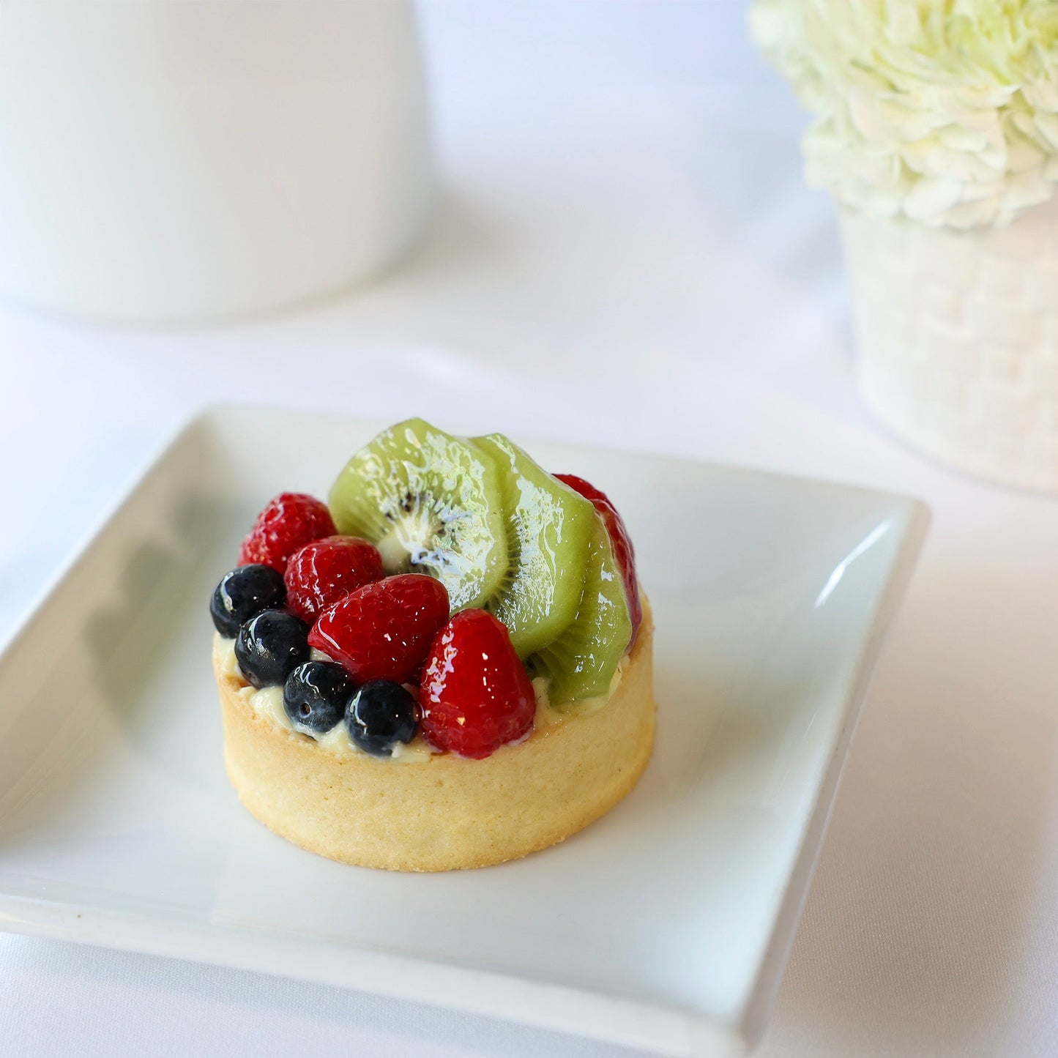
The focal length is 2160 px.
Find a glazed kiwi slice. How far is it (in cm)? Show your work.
Location: (539, 548)
Edges: (515, 444), (545, 646)
Apparent size = √((545 − 515)² + (646 − 444)²) = 204 px
Actual size ≈ 3.7 cm
Distance = focal length × actual size ÷ apparent size = 2160 × 3.7 ÷ 204 = 39.2 cm
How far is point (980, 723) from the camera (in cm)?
43.3
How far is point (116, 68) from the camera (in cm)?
51.4
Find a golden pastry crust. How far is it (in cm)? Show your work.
Location: (442, 783)
Edges: (242, 799), (646, 764)
Apparent size = √((646 − 242)² + (799 − 764)²) = 406 px
Actual size ≈ 7.5 cm
Distance = focal length × actual size ÷ apparent size = 2160 × 7.5 ÷ 406 = 39.9 cm
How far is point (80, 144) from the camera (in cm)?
52.9
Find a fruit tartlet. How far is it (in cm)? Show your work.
Location: (436, 657)
Edges: (230, 775), (630, 543)
Apparent size = √((630 − 230)² + (775 − 543)²) = 462 px
Actual size ≈ 8.5 cm
Distance = focal length × actual size ÷ apparent size = 2160 × 8.5 ÷ 462 = 39.7 cm
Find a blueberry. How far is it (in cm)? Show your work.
Location: (271, 646)
Edges: (245, 676), (296, 618)
Apparent size = √((296 − 245)² + (676 − 618)²) = 77 px
Actual size ≈ 1.4 cm
Distance = focal length × actual size ÷ apparent size = 2160 × 1.4 ÷ 77 = 39.3 cm
